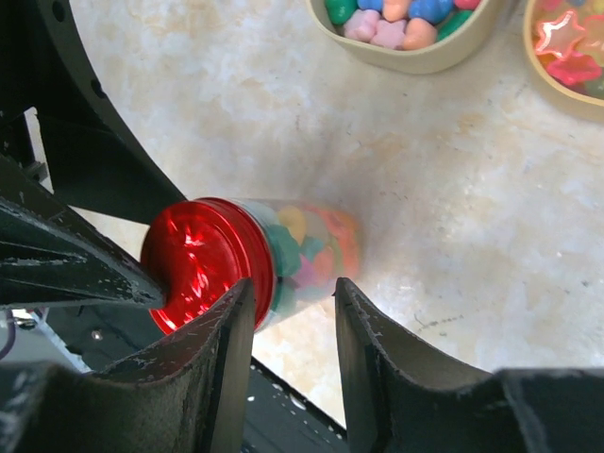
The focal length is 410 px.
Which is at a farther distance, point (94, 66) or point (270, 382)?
point (94, 66)

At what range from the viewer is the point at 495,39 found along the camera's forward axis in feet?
0.732

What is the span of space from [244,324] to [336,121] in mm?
185

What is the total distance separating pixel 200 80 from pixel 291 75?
0.082 metres

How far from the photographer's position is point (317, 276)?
19.8 centimetres

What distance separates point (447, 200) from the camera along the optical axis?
0.778 ft

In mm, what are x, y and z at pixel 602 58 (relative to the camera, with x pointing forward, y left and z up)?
(184, -138, 77)

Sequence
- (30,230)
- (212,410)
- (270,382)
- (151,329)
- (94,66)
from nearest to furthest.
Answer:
1. (212,410)
2. (30,230)
3. (270,382)
4. (151,329)
5. (94,66)

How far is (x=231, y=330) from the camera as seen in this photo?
97mm

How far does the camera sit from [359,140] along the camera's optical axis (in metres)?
0.262

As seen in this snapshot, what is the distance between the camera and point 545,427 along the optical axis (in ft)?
0.100

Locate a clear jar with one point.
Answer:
(335, 236)

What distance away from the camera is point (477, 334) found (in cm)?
23.1

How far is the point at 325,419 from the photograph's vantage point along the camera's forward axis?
278 mm

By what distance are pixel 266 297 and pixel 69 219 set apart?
3.07 inches

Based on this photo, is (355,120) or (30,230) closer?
(30,230)

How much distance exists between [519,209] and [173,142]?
26.0cm

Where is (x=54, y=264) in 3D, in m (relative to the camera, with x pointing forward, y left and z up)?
(0.157, 0.095, -0.015)
